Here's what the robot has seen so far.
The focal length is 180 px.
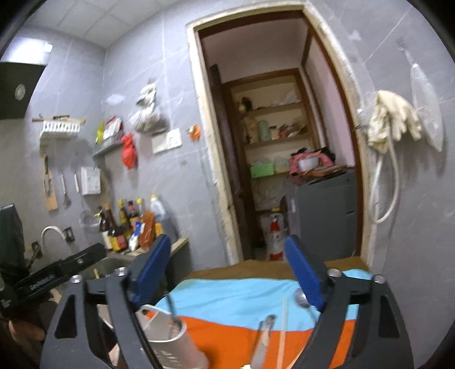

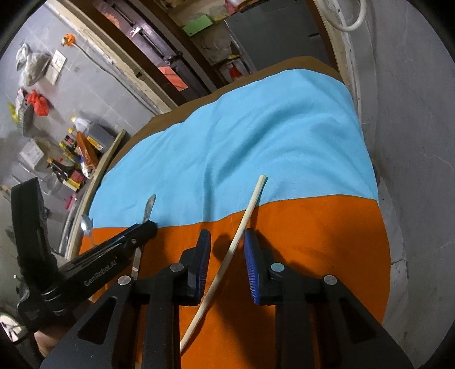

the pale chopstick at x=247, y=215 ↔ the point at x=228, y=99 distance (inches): 5.4
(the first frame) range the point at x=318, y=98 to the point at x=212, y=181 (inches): 60.0
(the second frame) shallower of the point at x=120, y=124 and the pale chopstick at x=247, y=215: pale chopstick at x=247, y=215
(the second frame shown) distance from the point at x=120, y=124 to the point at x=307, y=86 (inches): 31.1
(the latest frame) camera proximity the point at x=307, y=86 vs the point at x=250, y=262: point at x=250, y=262
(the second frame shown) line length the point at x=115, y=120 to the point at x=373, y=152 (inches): 50.9
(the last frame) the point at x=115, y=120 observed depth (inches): 24.9
